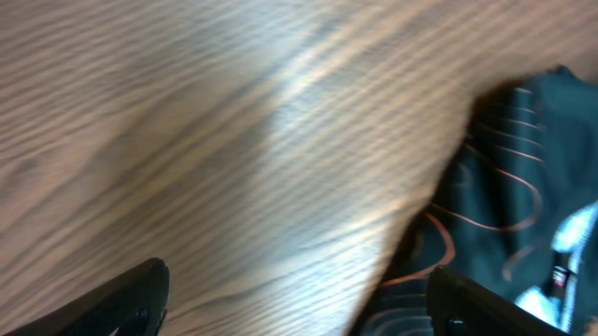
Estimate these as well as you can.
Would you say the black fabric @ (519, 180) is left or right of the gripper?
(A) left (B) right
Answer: (B)
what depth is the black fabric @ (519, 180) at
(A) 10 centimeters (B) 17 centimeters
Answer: (B)
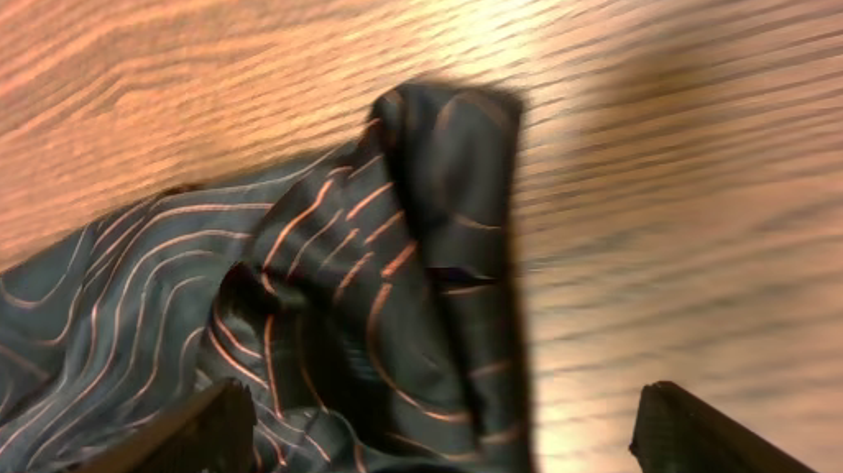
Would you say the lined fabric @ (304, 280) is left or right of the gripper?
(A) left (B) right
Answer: (A)
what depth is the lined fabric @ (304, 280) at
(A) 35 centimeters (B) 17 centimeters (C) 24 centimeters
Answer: (B)
